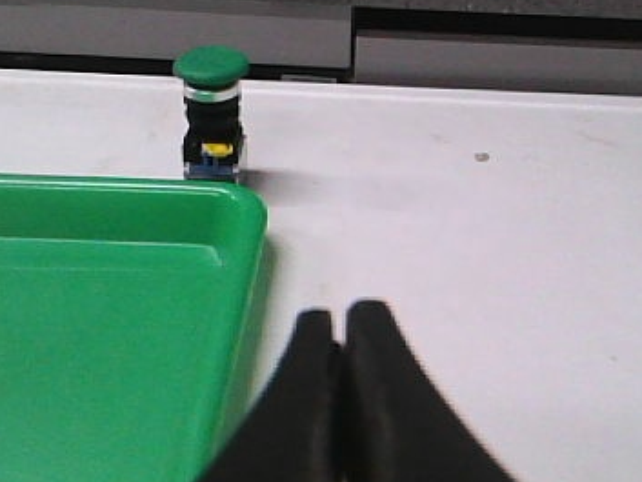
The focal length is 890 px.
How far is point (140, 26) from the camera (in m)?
0.610
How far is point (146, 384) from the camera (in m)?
0.359
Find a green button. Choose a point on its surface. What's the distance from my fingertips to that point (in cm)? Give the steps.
Where the fingertips would meet: at (358, 375), depth ≈ 11.7 cm
Green button: at (210, 68), depth ≈ 44.5 cm
Ahead = object depth - fingertip depth = 44.5 - 11.7 = 32.8 cm
Right of the fingertips ≈ -6.6 cm
Down from the fingertips ≈ -6.3 cm
Straight-line distance = √(ahead² + right² + down²) = √(32.8² + (-6.6)² + (-6.3)²) = 34.0 cm
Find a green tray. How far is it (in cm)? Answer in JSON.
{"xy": [0, 351], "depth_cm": 37.4}
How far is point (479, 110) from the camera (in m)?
0.578
